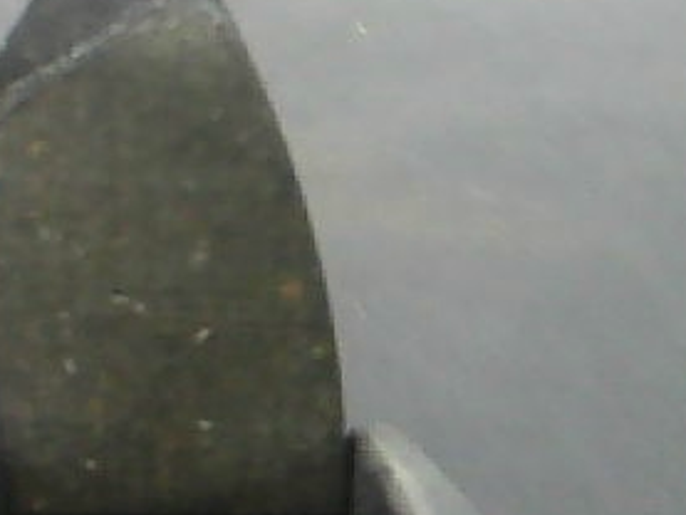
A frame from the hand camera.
> Find the distance between the point at <95, 345> and the camera.
11.3 centimetres
> Is the distance from the camera to the point at <414, 434> smaller than the distance from the camera to the point at <219, 63>?
Nope
> Determine whether the point at <637, 152> or the point at <231, 137> is closer to the camera.
The point at <231, 137>
> Give me the depth of the point at <172, 342>.
11.4 centimetres
> camera to the point at <513, 434> distance pls
44.1 centimetres
> What's the length of the vector from the point at <95, 345> to the point at <172, 342>?
0.7 centimetres
